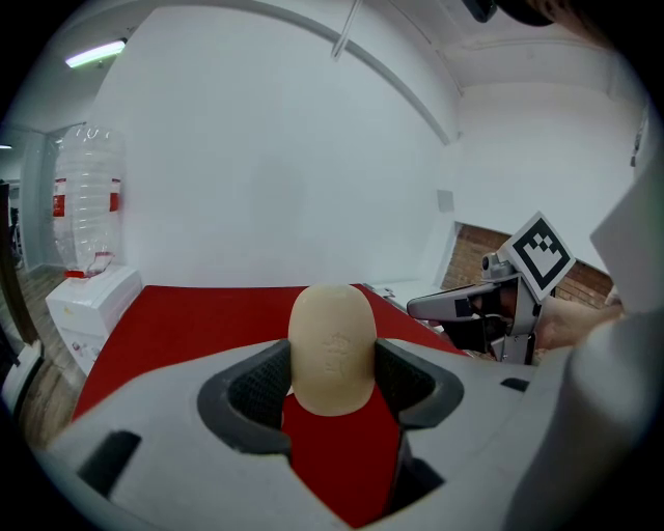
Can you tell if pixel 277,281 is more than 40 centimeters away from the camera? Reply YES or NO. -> YES
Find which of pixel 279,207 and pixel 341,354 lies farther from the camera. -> pixel 279,207
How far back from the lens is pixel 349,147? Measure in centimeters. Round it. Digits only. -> 67
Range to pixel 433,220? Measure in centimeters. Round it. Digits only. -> 131
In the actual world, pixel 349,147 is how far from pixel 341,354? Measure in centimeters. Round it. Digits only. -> 87
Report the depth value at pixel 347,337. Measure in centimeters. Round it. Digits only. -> 10
